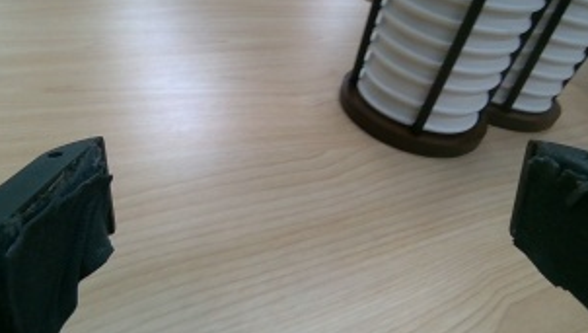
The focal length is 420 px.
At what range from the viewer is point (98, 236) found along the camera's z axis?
0.085 m

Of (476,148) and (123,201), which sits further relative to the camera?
(476,148)

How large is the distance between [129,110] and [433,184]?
19.1 cm

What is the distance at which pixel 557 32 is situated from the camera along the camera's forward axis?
294 millimetres

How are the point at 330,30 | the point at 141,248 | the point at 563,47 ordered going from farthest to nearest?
the point at 330,30 > the point at 563,47 > the point at 141,248

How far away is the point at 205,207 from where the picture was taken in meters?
0.208

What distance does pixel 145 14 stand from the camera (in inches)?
14.37

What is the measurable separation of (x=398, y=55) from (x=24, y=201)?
23.8 centimetres

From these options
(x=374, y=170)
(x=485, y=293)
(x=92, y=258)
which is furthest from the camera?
(x=374, y=170)

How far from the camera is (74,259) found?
0.076 metres

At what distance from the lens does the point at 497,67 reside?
25.6 centimetres

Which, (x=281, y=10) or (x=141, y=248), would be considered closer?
(x=141, y=248)

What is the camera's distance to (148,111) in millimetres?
258

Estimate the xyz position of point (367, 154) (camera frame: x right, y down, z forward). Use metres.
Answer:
(0.046, -0.008, 0.271)

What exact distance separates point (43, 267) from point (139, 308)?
0.339 ft

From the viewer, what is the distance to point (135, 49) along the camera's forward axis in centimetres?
31.3

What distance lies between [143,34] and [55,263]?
0.306 metres

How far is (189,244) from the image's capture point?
0.190 metres

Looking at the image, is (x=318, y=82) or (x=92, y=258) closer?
(x=92, y=258)

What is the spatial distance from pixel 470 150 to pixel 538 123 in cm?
8.5

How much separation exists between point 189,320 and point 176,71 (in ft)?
0.642

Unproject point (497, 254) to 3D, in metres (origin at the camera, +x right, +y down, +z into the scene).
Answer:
(0.105, 0.045, 0.228)

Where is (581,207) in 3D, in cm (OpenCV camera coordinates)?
(5.1, 0.7, 7.8)
